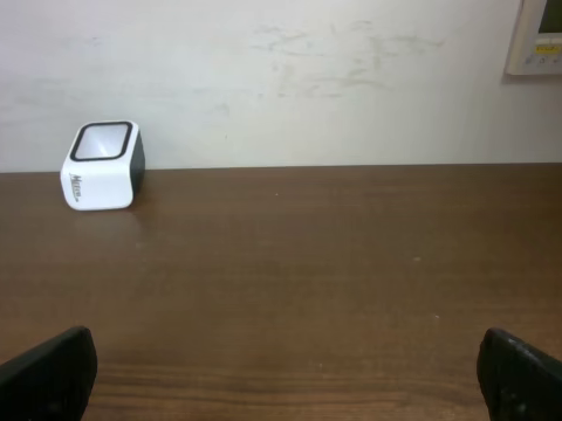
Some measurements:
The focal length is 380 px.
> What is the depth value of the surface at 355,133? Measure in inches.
23.6 inches, roughly.
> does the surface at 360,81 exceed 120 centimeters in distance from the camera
no
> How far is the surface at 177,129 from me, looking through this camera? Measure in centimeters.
Roughly 60.3 centimeters.
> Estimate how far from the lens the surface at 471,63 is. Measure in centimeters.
Roughly 54.3 centimeters.
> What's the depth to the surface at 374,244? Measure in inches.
About 16.8 inches.
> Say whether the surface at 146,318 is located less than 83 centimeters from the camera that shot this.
yes
